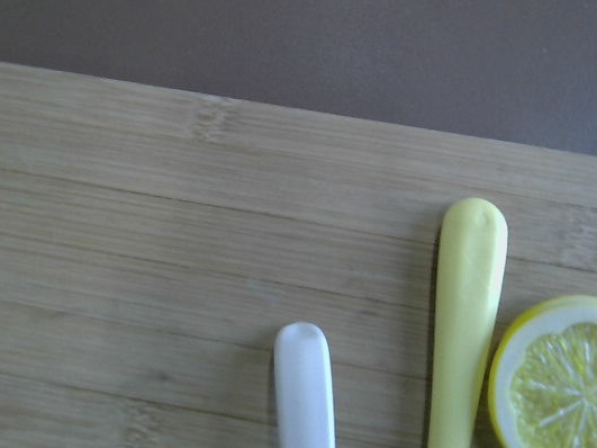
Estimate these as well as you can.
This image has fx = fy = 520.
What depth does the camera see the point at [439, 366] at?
6.5 in
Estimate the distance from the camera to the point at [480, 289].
6.6 in
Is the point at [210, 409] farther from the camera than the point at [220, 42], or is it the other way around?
The point at [220, 42]
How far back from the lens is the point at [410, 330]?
6.8 in
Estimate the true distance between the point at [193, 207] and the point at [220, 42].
3.0 in
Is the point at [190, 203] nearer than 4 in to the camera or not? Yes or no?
No
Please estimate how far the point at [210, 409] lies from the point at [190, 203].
2.7 in
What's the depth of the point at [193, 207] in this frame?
7.1 in
